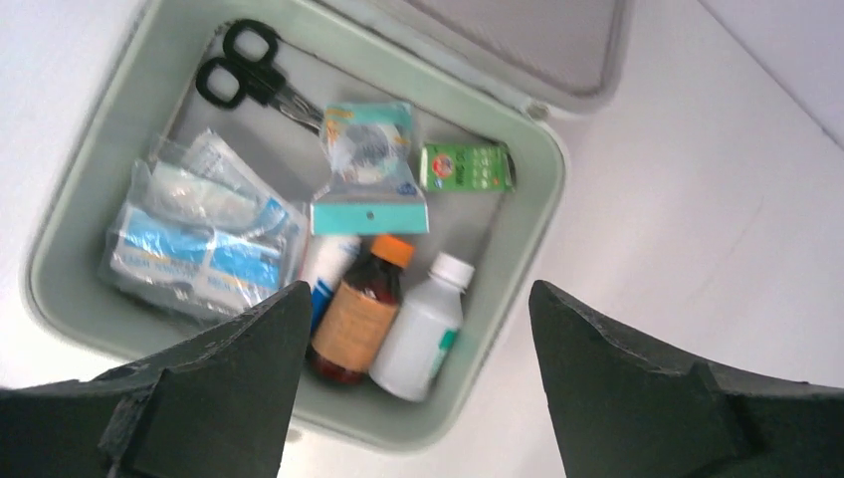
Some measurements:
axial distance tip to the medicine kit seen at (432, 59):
15.0cm.
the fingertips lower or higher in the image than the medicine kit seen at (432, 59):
Lower.
